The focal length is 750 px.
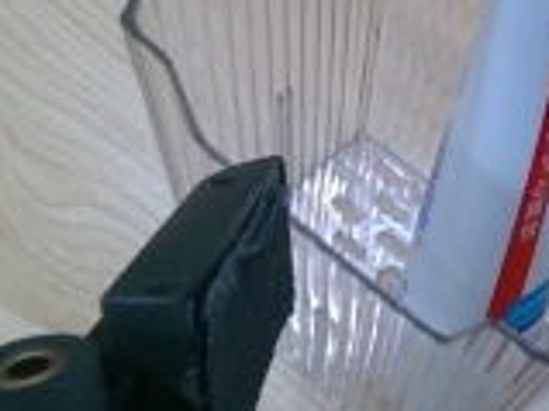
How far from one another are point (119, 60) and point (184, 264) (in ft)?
0.736

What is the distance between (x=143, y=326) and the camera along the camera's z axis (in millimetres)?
71

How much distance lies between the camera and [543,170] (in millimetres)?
140

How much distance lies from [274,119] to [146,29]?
67 mm

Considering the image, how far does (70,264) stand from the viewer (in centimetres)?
24.3

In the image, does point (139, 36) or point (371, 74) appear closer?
point (139, 36)

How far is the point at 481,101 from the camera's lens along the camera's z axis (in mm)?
137

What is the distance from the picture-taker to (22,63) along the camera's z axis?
11.23 inches

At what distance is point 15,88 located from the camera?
0.917 feet

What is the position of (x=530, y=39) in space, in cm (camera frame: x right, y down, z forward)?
(4.5, -2.9, 12.5)

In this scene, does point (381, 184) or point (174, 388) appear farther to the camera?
point (381, 184)

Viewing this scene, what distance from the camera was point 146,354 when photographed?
7.2 centimetres

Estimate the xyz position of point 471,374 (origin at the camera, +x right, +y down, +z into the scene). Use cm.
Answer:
(3.6, 3.1, 13.5)

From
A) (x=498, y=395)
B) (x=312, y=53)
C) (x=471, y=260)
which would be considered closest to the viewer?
(x=498, y=395)

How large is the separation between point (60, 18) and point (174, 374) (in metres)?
0.251

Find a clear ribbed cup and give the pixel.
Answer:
[288, 50]

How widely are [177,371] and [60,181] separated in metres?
0.198

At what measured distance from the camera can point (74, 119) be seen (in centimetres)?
27.3
